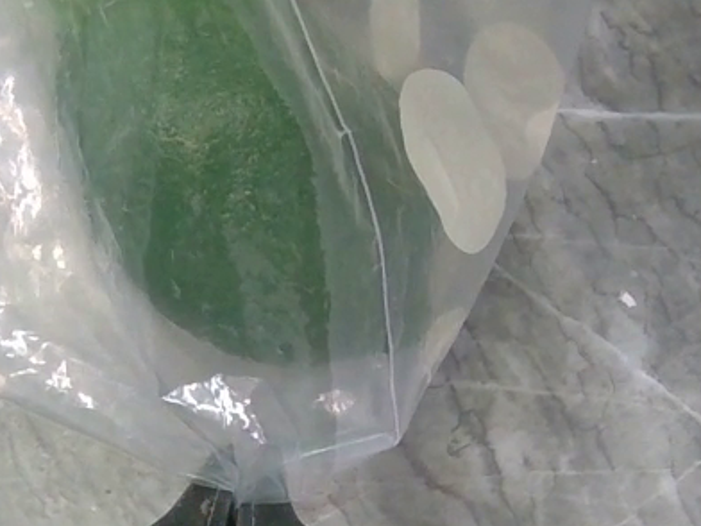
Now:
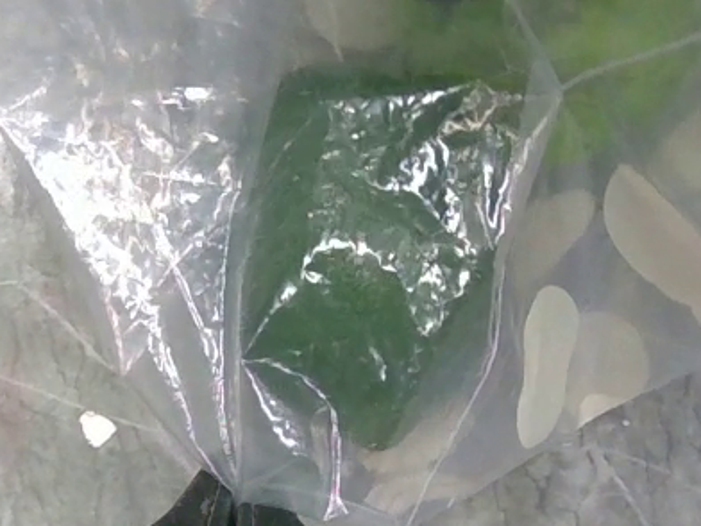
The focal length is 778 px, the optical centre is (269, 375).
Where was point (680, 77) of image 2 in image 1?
out of view
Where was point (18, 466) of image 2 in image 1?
out of view
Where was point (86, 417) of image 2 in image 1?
out of view
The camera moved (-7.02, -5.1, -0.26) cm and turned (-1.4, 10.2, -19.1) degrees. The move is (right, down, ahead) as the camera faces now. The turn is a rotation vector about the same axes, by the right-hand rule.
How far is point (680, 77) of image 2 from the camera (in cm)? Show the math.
Same point in image 1: out of view, so can't triangulate
Depth by eye ≈ 21.4 cm
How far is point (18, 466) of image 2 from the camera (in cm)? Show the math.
Same point in image 1: out of view, so can't triangulate
Depth by eye ≈ 21.4 cm
